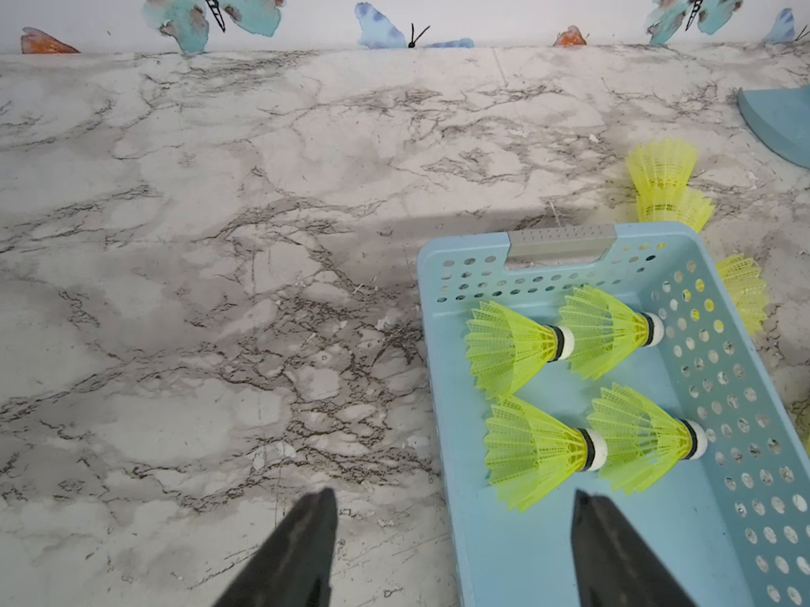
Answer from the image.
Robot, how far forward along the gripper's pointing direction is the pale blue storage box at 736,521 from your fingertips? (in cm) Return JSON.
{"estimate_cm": 13.5}

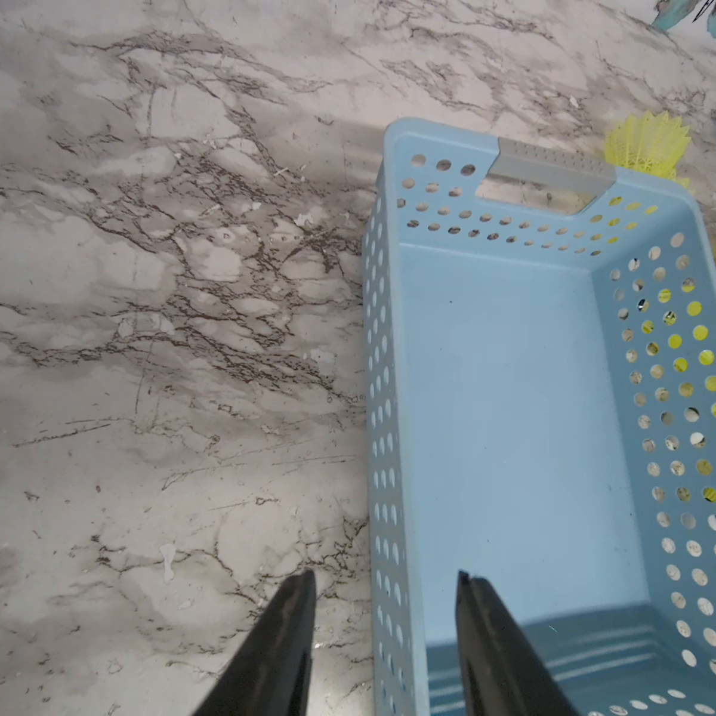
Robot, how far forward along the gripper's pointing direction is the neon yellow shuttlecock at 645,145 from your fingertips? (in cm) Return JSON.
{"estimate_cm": 30.0}

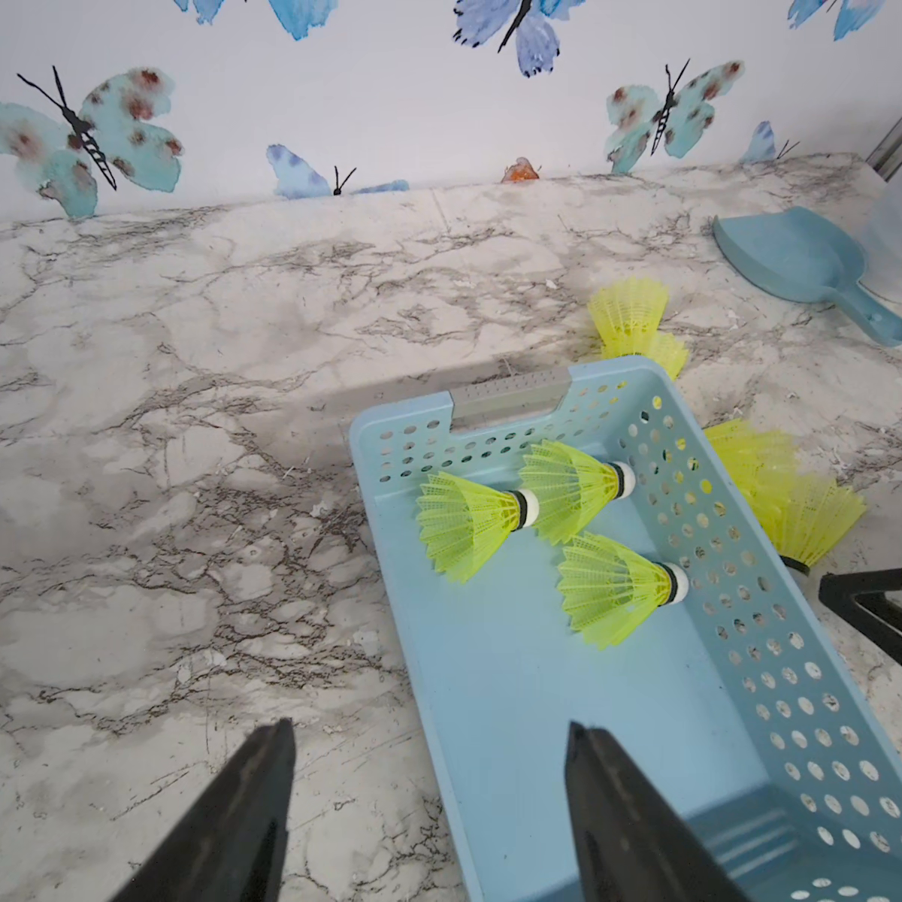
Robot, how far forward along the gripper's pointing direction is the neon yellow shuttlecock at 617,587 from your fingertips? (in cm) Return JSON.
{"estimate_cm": 18.6}

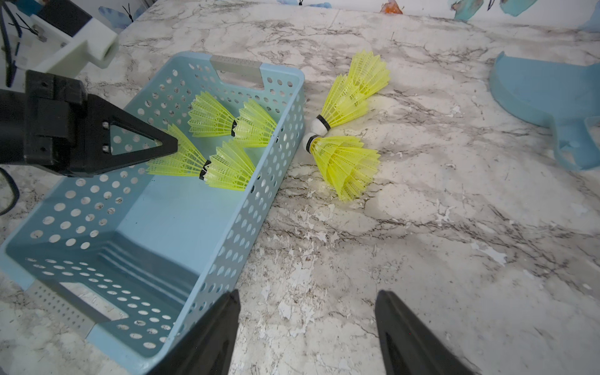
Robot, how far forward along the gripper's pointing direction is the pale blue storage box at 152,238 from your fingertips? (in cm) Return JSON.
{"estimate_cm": 14.9}

